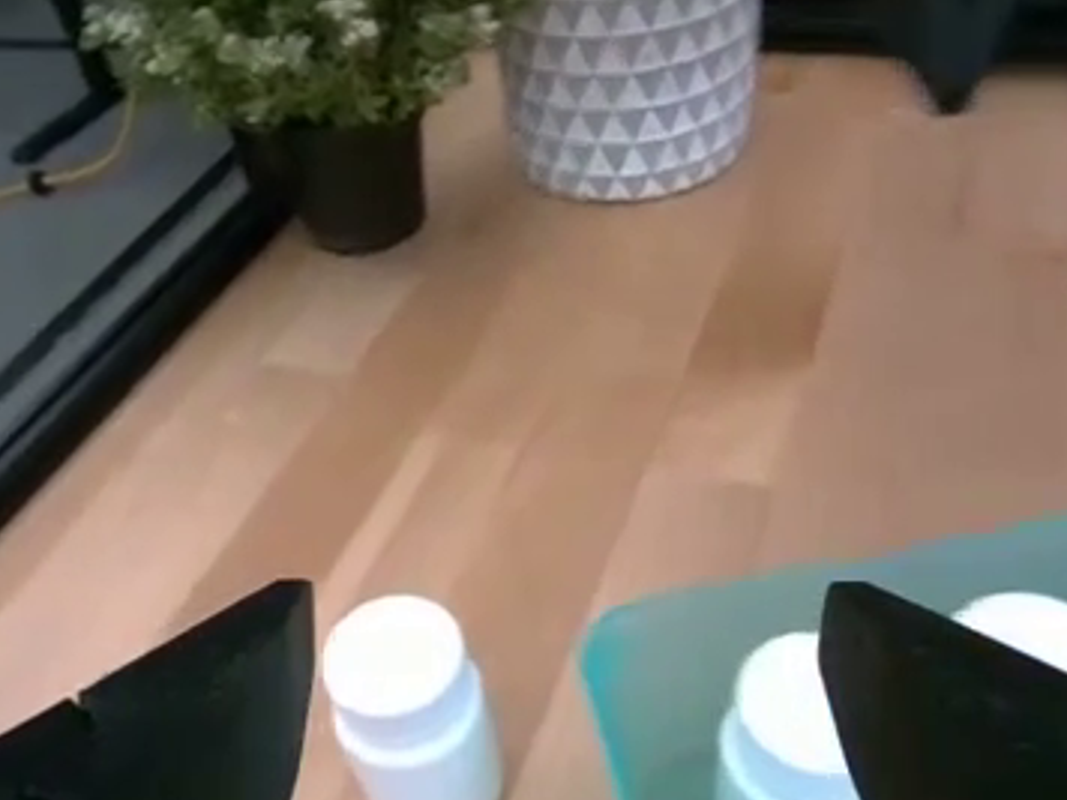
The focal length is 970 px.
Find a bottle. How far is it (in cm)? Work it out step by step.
Location: (415, 723)
Edges: (340, 742), (485, 701)
Span in pixels = sqrt((485 - 340)^2 + (742 - 701)^2) = 151 px
Real span ≈ 3.7 cm
Depth = focal length * real span / span in pixels = 970 * 3.7 / 151 = 23.8 cm
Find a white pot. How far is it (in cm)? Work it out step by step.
Location: (633, 43)
Edges: (502, 55), (756, 55)
Span in pixels = 756 - 502 = 254 px
Real span ≈ 12.4 cm
Depth = focal length * real span / span in pixels = 970 * 12.4 / 254 = 47.4 cm
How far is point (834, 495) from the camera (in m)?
0.340
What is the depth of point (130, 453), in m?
0.412
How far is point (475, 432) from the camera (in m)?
0.390
